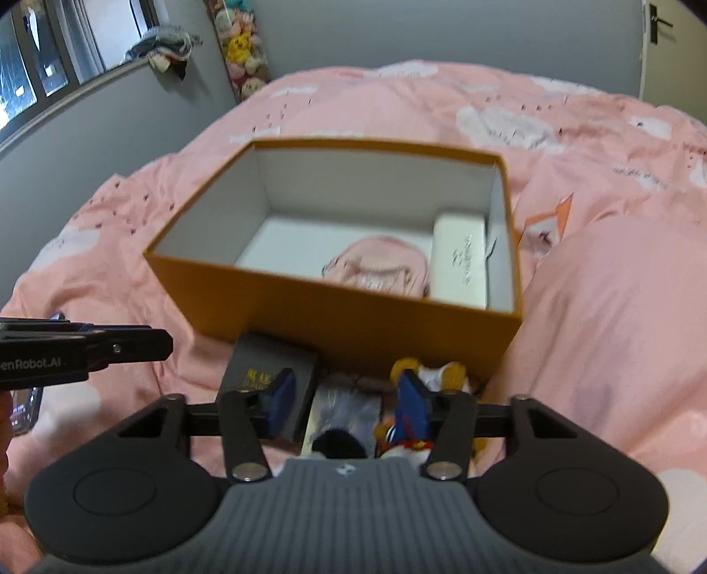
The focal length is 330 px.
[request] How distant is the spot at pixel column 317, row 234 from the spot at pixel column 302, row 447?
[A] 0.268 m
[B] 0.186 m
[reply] A
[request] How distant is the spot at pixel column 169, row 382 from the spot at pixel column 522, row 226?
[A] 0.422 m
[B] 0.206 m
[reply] A
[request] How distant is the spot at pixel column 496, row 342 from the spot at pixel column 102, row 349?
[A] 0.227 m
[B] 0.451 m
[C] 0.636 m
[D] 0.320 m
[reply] A
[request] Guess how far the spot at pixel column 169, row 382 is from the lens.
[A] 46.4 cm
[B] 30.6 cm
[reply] B
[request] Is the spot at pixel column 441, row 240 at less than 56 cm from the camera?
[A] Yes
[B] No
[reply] A
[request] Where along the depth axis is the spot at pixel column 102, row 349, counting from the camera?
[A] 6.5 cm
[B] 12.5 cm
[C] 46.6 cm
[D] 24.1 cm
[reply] B
